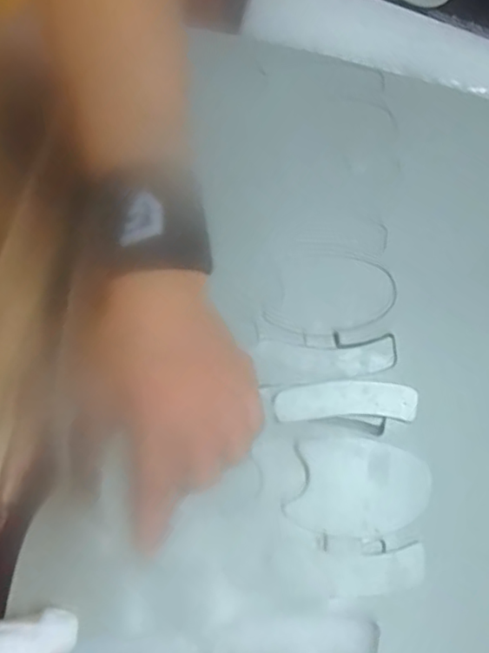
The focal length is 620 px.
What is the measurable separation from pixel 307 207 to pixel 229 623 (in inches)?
9.67

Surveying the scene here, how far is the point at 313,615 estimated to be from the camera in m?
0.33

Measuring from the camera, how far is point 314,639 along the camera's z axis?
322mm

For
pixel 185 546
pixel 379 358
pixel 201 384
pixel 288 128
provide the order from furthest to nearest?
1. pixel 288 128
2. pixel 379 358
3. pixel 185 546
4. pixel 201 384

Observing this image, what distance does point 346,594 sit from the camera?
1.085ft

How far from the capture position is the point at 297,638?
32.0cm

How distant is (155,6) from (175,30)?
1.5cm

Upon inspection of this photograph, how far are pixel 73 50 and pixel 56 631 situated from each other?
0.27 m

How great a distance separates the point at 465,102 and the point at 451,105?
0.01 metres

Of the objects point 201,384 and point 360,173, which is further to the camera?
point 360,173

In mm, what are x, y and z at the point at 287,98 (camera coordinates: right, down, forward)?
(30, -158, 420)

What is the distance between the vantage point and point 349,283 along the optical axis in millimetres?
387

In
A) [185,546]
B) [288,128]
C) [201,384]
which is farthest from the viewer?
[288,128]

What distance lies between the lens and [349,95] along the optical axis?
1.425 ft

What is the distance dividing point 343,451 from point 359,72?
275mm

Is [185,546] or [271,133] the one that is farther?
[271,133]

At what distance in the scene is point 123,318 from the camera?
29.6 cm

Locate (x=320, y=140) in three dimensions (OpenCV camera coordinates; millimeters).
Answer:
(53, -128, 416)

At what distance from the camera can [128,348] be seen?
29.1cm

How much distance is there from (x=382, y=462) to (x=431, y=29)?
1.129 feet

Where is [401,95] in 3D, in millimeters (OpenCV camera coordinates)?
(117, -172, 447)

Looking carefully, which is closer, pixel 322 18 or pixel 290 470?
pixel 290 470

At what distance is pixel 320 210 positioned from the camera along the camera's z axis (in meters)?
0.40
